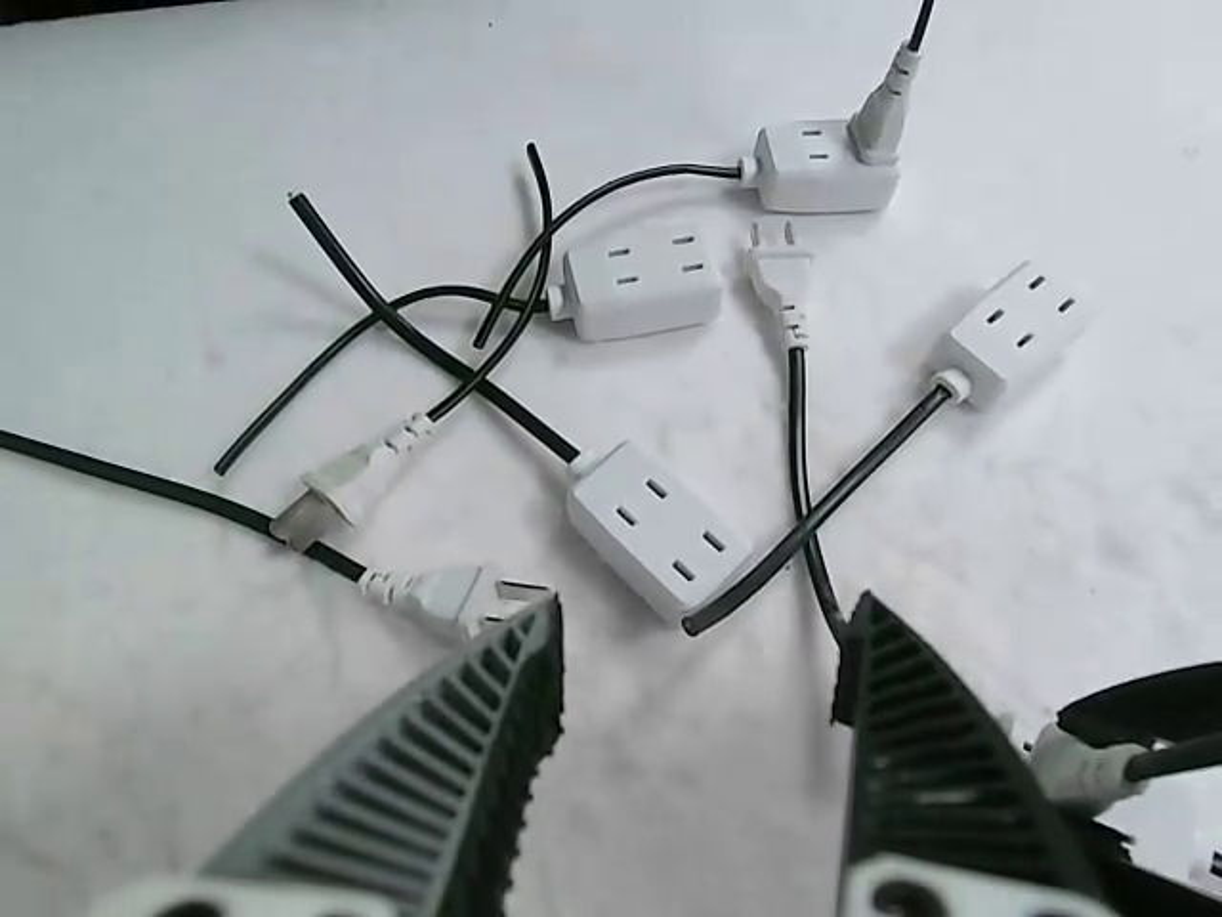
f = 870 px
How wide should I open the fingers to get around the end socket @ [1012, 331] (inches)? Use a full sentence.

To grasp the end socket @ [1012, 331], the gripper must open about 1.0 inches.

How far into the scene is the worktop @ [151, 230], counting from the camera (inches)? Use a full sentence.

The z-distance from the camera to the worktop @ [151, 230] is 10.5 inches.

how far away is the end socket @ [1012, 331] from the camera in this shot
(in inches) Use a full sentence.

Relative to the camera, the end socket @ [1012, 331] sits at a depth of 9.5 inches.

